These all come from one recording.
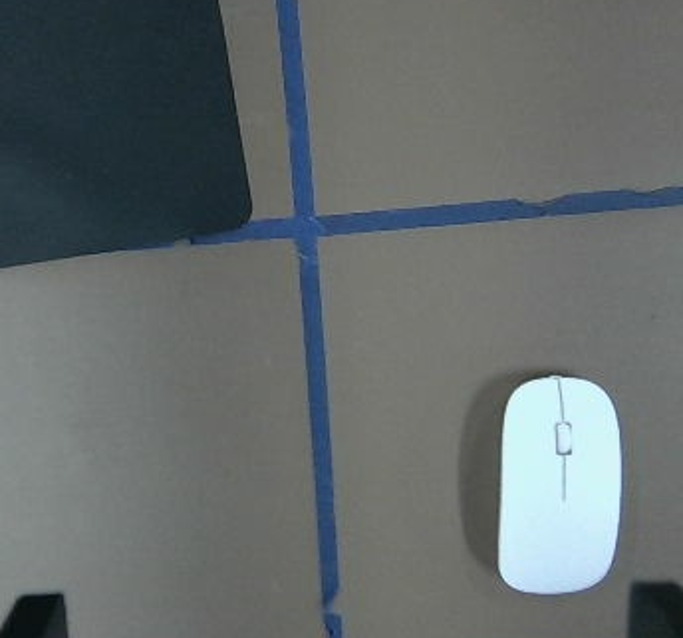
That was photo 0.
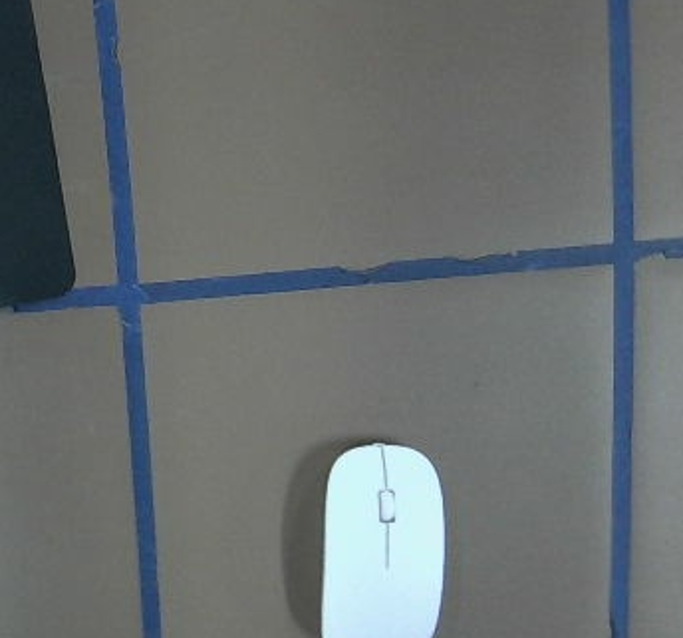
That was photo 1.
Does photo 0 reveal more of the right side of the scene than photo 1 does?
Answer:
no
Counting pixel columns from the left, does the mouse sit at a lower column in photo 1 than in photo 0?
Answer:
yes
